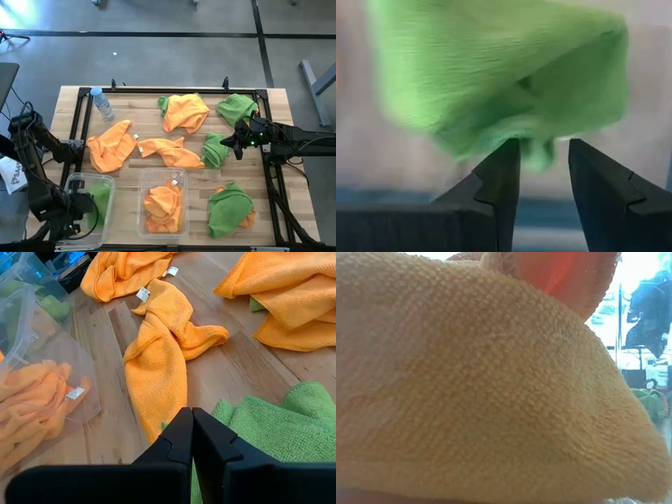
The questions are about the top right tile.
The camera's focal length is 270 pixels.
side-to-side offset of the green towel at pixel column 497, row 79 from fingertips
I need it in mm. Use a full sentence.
Seen from the wrist camera, the green towel at pixel column 497, row 79 is offset from the fingertips by 22 millimetres to the left.
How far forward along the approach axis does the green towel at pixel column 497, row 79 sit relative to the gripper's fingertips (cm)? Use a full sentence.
To be level with the green towel at pixel column 497, row 79, the gripper must still advance 2.1 centimetres.
